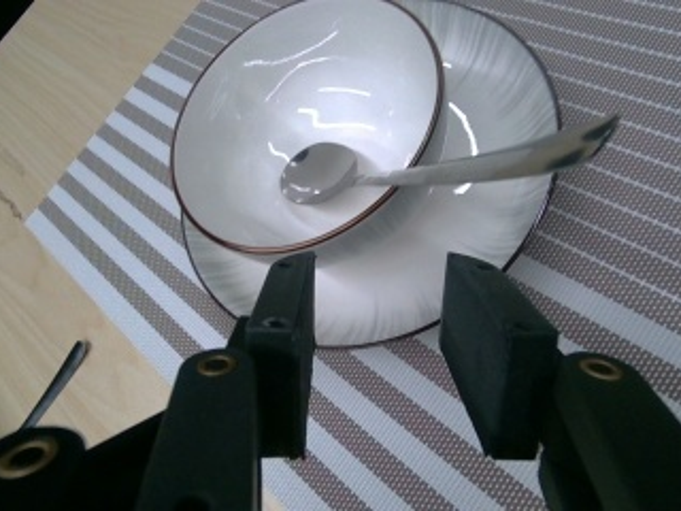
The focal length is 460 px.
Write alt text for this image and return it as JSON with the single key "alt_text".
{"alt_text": "Dark-rimmed white bowl and plate with a metal spoon on a grey and white striped placemat, seen past black gripper jaws"}
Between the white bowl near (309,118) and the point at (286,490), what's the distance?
16.8 centimeters
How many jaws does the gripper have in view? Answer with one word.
Two
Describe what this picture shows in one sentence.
A white bowl with a metal spoon in it sits on a white plate on a striped placemat, with a black gripper in the foreground.
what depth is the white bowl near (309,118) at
21.4 centimeters
